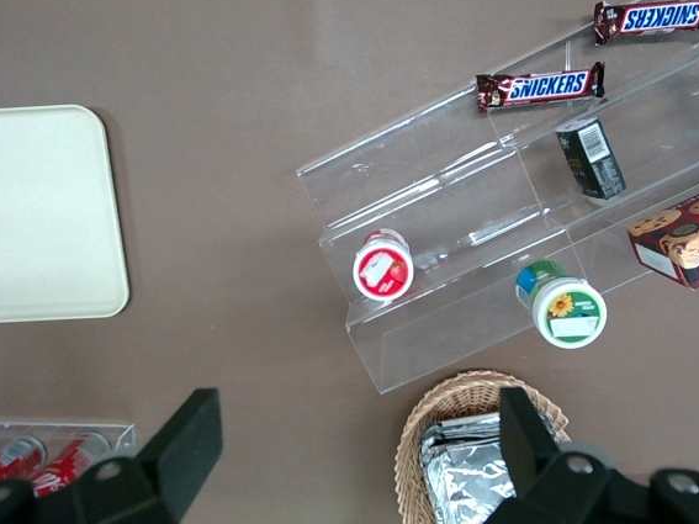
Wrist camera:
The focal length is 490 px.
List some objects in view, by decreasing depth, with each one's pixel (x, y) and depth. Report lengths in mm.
1. wicker basket: [466, 393], 602 mm
2. silver foil package: [466, 476], 523 mm
3. snickers candy bar: [493, 91], 505 mm
4. small black box: [591, 159], 442 mm
5. white round container: [382, 268], 403 mm
6. white round container: [568, 312], 354 mm

